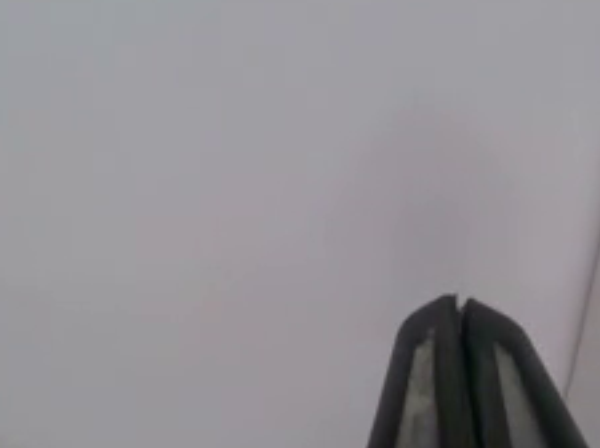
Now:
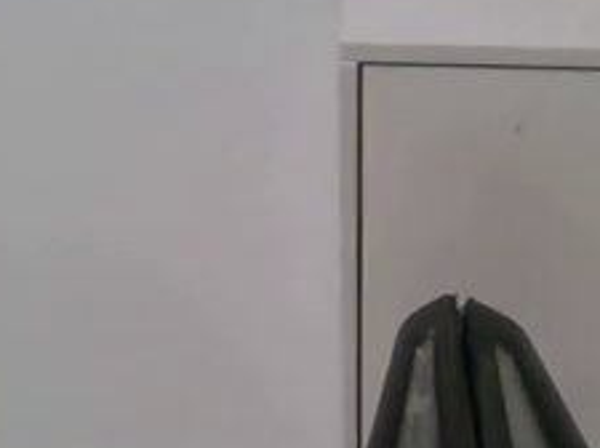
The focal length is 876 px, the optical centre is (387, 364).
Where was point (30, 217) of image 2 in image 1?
[212, 311]
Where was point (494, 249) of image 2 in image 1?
out of view
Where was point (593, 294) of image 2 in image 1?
out of view
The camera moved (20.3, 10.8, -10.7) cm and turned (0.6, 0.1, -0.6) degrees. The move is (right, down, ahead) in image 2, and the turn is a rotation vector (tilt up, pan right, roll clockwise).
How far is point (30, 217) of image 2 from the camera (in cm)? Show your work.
Same point in image 1: (212, 311)
Lens distortion: small
Corrected for the turn = (212, 311) rotated by (-0.6, -0.1, 0.6) degrees = (211, 318)
Shift in x = 211 - 30 = 181 px
Pixels from centre = 211 - 387 = -176 px
Depth = (focal length · move right - pixels from centre · move ahead) / shift = (876 · 20.3 - (-176) · (-10.7)) / 181 = (17782.8 - 1883.2) / 181 = 15899.6 / 181 = 87.8 cm
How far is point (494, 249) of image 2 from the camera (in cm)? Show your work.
Same point in image 1: out of view, so can't triangulate
Depth ≈ 54.5 cm
